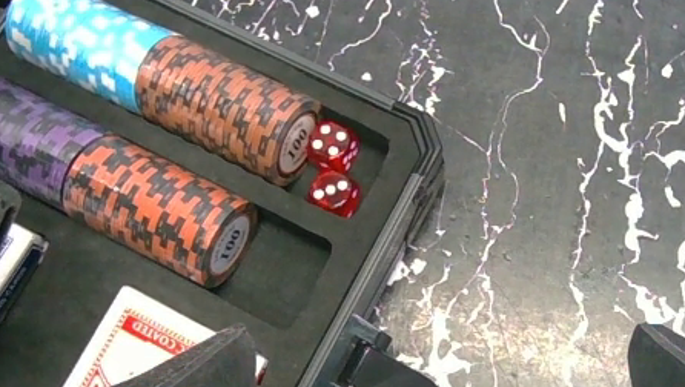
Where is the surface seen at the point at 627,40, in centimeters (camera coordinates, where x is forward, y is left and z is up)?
(33.7, -14.9, 8.1)

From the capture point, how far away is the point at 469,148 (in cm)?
33.4

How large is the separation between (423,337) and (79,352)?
5.71 inches

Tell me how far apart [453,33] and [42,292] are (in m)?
0.229

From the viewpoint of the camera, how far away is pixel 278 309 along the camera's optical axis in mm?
295

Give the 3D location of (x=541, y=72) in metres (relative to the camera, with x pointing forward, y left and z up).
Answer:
(0.340, -0.103, 0.063)

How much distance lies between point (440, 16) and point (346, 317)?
17.8cm

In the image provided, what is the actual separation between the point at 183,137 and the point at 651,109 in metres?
0.225

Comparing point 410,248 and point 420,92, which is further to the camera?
point 420,92

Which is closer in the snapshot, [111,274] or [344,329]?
[344,329]

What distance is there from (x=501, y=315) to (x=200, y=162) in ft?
0.497

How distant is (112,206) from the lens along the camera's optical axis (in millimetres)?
280

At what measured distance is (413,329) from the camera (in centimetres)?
31.2

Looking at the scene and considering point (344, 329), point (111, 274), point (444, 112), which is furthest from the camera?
point (444, 112)

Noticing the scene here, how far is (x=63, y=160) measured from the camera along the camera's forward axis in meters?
0.288

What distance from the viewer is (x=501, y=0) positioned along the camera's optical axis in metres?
0.356

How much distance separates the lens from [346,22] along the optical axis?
0.367 meters

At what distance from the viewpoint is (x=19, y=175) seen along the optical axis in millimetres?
298

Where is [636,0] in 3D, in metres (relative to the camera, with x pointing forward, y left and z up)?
(0.343, -0.156, 0.103)

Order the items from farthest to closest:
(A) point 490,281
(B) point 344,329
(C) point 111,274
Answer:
(A) point 490,281, (C) point 111,274, (B) point 344,329

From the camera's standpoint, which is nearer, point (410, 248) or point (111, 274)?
point (111, 274)

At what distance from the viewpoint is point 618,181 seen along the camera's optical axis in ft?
1.035

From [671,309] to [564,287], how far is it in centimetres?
5.2
